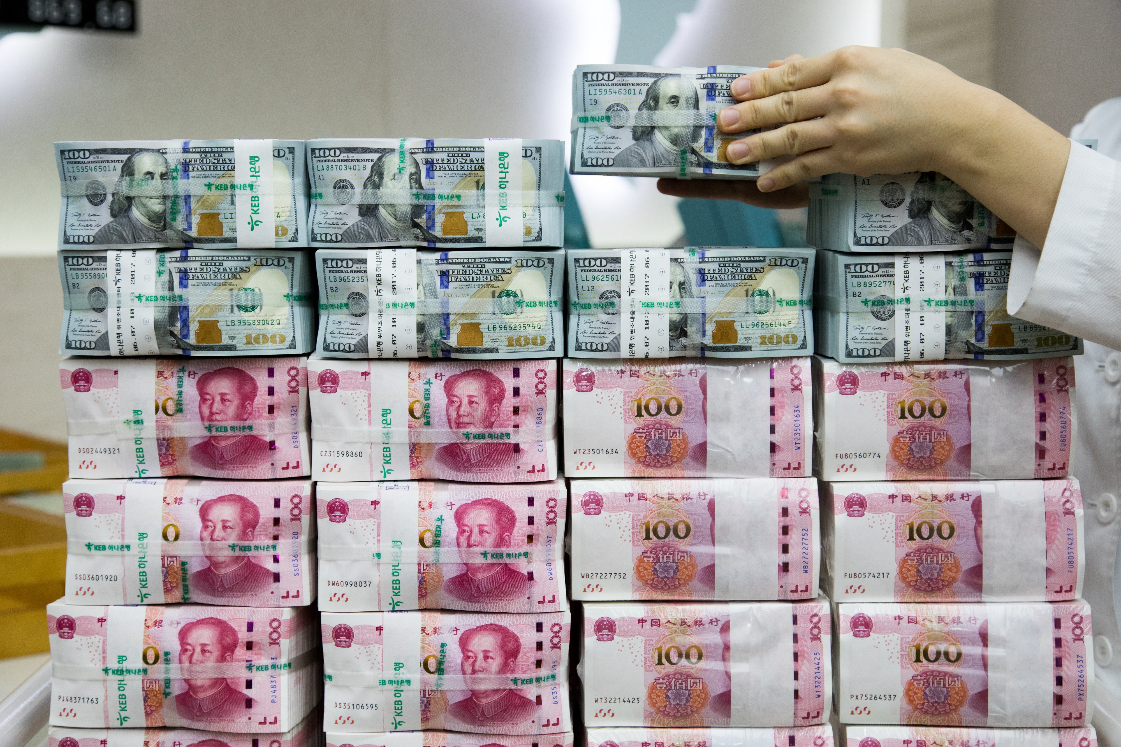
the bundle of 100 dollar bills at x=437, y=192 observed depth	58.3cm.
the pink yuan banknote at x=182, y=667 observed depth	60.0cm.
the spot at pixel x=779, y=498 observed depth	60.0cm.
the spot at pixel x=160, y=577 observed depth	60.5cm.
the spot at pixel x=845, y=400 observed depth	59.6cm.
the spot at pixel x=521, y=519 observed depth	59.8cm.
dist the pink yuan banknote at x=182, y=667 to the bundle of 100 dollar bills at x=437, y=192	33.6cm.
